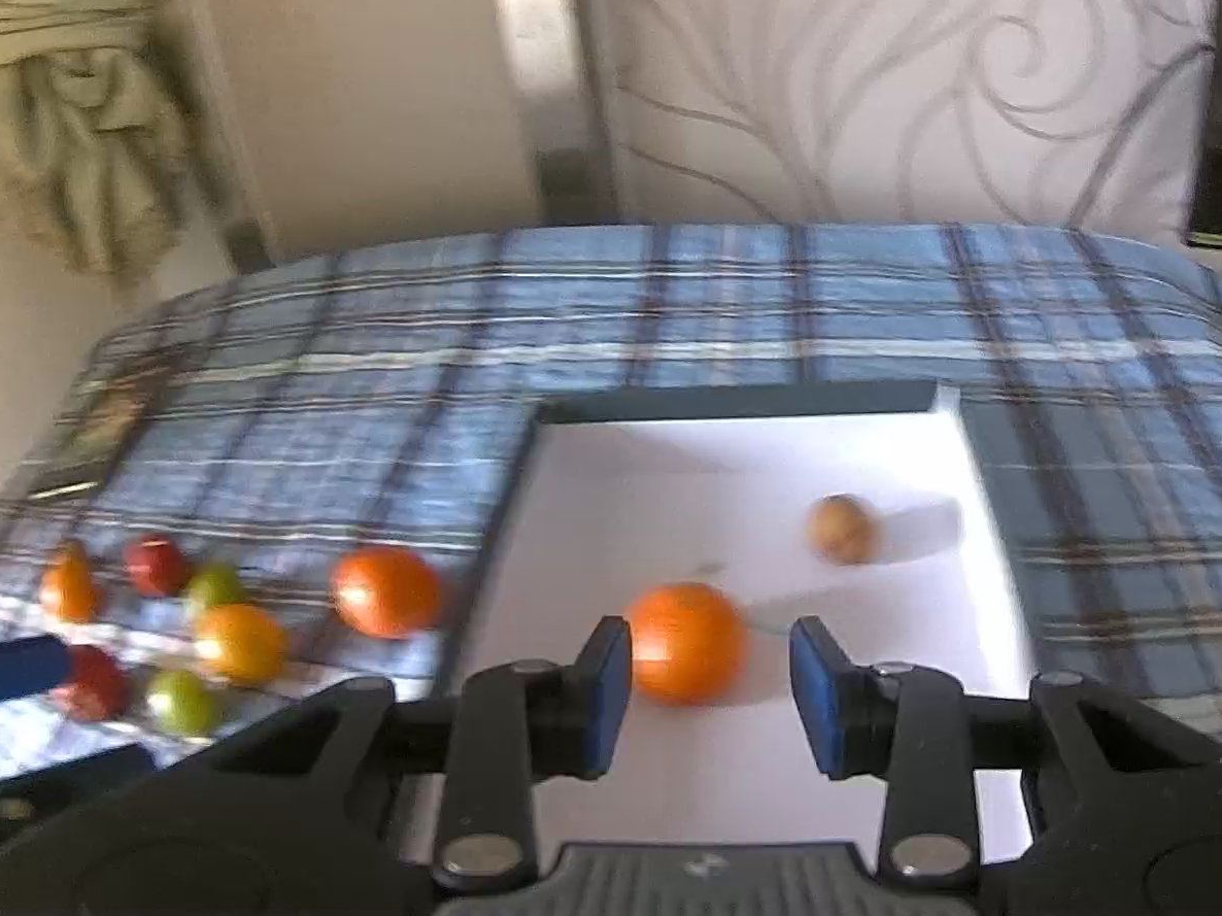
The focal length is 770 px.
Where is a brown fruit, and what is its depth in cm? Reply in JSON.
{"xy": [842, 528], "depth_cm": 27.1}
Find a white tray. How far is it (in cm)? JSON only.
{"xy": [619, 509], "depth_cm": 30.7}
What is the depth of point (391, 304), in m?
0.47
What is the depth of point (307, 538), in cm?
31.7
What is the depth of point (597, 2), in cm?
51.1
